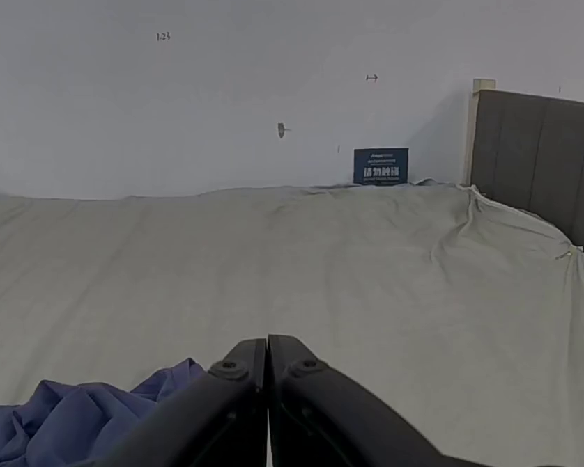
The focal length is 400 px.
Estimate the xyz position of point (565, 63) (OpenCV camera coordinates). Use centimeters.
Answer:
(101.3, -57.3, 113.1)

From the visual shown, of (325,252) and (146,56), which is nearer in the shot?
(325,252)

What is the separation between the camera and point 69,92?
1.019m

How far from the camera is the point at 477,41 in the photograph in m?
1.080

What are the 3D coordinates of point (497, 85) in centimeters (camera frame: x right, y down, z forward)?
(69.5, -46.7, 114.4)

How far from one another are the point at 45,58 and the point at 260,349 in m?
1.263

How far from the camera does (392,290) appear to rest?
0.628 m

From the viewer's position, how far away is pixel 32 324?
50.1 cm

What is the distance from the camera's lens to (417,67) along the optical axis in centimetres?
110.0

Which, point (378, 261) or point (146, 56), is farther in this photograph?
point (146, 56)

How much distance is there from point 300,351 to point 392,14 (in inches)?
46.65

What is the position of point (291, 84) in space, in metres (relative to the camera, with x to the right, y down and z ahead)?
(0.001, -0.429, 1.087)

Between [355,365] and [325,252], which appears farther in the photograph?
[325,252]

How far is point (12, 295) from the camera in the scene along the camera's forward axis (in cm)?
55.8

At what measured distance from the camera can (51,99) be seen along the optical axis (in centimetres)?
102.0

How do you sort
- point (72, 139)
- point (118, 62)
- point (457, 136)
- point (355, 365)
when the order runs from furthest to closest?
point (457, 136)
point (72, 139)
point (118, 62)
point (355, 365)

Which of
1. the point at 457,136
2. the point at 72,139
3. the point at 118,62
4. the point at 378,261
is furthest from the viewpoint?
the point at 457,136

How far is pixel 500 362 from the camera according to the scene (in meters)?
0.454

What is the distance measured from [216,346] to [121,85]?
2.882 ft

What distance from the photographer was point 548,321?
0.505m

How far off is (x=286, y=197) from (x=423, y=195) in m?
0.375

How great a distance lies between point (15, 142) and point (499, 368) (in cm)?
138.2

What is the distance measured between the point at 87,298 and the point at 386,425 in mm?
625
